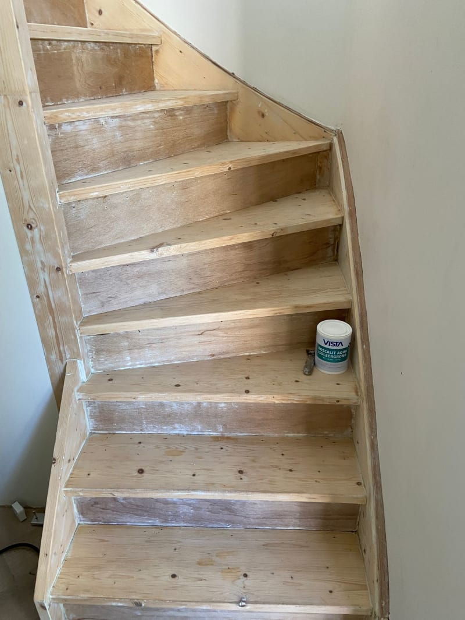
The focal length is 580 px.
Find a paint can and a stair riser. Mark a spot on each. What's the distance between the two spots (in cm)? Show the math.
Paint can: at (332, 346), depth ≈ 166.8 cm
Stair riser: at (215, 515), depth ≈ 163.8 cm
Gap across the image ≈ 58.3 cm
Depth gap = 166.8 - 163.8 = 3.0 cm
Total distance = √(gap across the image² + depth gap²) = √(58.3² + 3.0²) = 58.4 cm
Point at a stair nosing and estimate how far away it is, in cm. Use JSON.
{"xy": [183, 174], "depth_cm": 175.0}
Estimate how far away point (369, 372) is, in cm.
160.7
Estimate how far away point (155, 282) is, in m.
1.787
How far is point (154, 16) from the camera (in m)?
2.131
